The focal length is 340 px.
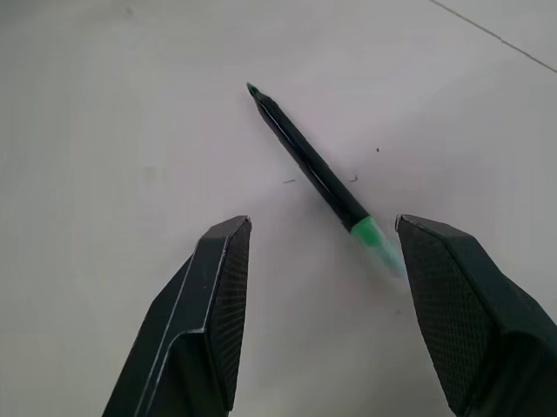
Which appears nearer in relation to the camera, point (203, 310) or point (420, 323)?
point (203, 310)

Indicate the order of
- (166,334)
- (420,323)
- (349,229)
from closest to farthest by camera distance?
1. (166,334)
2. (420,323)
3. (349,229)

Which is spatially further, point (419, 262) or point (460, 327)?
point (419, 262)

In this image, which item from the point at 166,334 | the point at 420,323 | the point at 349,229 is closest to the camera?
the point at 166,334

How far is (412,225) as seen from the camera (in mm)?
92

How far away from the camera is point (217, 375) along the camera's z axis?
0.064 m

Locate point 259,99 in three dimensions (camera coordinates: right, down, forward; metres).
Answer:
(-0.009, -0.061, 0.194)

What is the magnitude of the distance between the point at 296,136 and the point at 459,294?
0.129m

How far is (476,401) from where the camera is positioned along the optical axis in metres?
0.062

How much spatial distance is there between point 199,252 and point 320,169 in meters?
0.107

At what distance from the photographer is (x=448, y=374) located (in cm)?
7.1

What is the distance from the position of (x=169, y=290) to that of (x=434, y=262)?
0.188 feet

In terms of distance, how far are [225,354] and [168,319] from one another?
0.048ft

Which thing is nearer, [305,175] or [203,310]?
[203,310]

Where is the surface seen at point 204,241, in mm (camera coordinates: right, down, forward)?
(-16, 7, 76)

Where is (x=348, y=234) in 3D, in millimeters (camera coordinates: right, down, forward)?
(33, 12, 158)

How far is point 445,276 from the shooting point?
72mm

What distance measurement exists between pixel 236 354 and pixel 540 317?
58mm

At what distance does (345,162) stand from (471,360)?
0.424 ft

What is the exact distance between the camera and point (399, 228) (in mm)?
103

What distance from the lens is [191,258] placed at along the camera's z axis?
7.1 cm

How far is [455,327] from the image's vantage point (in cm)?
6.8

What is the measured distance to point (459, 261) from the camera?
0.223 feet
